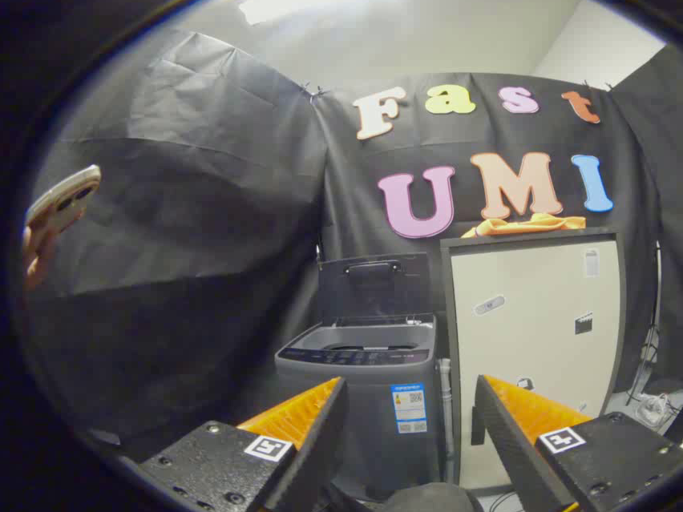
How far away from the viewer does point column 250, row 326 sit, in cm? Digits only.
70.2
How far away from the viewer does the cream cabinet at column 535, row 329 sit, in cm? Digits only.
34.1
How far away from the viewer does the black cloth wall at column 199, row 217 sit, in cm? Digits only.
55.6
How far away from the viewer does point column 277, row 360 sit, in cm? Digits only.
54.2
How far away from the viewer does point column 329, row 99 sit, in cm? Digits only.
110.2
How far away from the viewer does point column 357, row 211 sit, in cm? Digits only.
105.1
